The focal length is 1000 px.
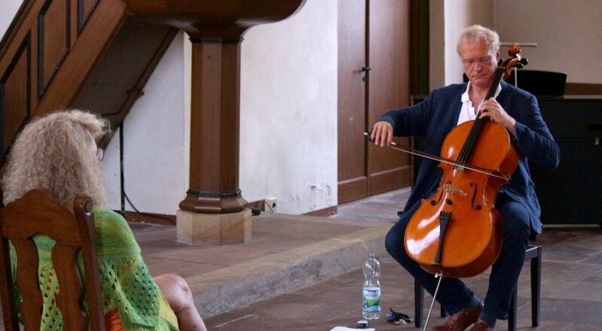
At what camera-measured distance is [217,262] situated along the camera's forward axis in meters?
5.11

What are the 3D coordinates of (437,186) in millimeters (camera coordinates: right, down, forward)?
(557, 84, 4059)

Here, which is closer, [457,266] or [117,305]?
[117,305]

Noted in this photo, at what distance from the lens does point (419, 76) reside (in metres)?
9.59

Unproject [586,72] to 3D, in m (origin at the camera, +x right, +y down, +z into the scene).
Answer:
(3.04, -0.99, 10.60)

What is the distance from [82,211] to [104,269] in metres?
0.26

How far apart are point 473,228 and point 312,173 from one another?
3808 millimetres

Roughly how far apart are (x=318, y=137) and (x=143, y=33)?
1.99 metres

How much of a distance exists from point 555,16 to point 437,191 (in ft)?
24.4

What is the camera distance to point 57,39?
559 centimetres

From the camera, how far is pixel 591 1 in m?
10.5

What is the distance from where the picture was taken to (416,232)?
3.81m

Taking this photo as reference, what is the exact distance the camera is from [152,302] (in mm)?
2637

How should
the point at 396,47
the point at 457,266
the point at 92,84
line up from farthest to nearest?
1. the point at 396,47
2. the point at 92,84
3. the point at 457,266

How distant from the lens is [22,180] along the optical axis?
2.55 metres

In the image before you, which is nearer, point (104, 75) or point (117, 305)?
point (117, 305)

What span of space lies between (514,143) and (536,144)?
0.27 feet

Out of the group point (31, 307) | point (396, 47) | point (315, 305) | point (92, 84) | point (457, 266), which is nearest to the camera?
point (31, 307)

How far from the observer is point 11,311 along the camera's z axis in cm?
263

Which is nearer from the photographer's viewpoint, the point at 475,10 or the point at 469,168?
the point at 469,168

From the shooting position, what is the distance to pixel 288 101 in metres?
7.13

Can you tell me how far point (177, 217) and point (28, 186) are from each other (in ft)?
10.3

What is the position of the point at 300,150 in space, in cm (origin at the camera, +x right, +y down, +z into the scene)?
(0, -11, 731)
